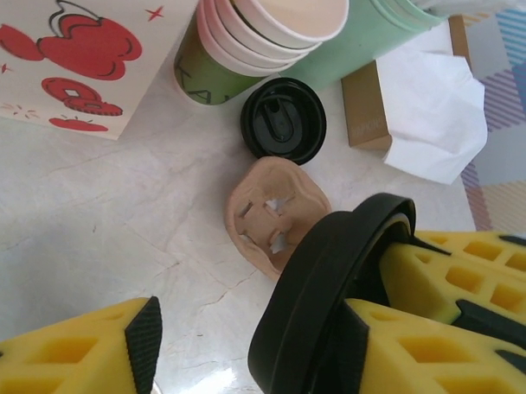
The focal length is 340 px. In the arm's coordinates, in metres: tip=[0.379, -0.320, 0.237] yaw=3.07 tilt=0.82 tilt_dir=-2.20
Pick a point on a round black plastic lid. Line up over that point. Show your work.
Round black plastic lid: at (282, 113)
Going straight down, the gripper lands at: (247, 316)
Gap right in the picture ~ 0.150 m
Gap up in the picture ~ 0.165 m
Picture right, in the arm's axes = (cos(yaw), sin(yaw)) = (cos(3.07), sin(3.07)) = (-0.997, 0.072)
Picture up, in the arm's axes = (-sin(yaw), cos(yaw)) = (-0.072, -0.997)
Move = gap right * picture right + gap up * picture up = 0.150 * (-0.997, 0.072) + 0.165 * (-0.072, -0.997) = (-0.161, -0.154) m
New position = tip + move = (0.379, -0.320) + (-0.161, -0.154) = (0.218, -0.474) m
Distance to move = sqrt((-0.161)**2 + (-0.154)**2) = 0.223 m
Lined up to begin with (within 0.02 m)? 0.223 >= 0.02, so no
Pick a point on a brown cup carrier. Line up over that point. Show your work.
Brown cup carrier: at (277, 203)
Going straight down, the gripper lands at: (247, 316)
Gap right in the picture ~ 0.154 m
Gap up in the picture ~ 0.073 m
Picture right, in the arm's axes = (cos(yaw), sin(yaw)) = (cos(3.07), sin(3.07)) = (-0.997, 0.072)
Picture up, in the arm's axes = (-sin(yaw), cos(yaw)) = (-0.072, -0.997)
Move = gap right * picture right + gap up * picture up = 0.154 * (-0.997, 0.072) + 0.073 * (-0.072, -0.997) = (-0.159, -0.062) m
New position = tip + move = (0.379, -0.320) + (-0.159, -0.062) = (0.220, -0.382) m
Distance to move = sqrt((-0.159)**2 + (-0.062)**2) = 0.171 m
Lined up to begin with (within 0.02 m)? 0.171 >= 0.02, so no
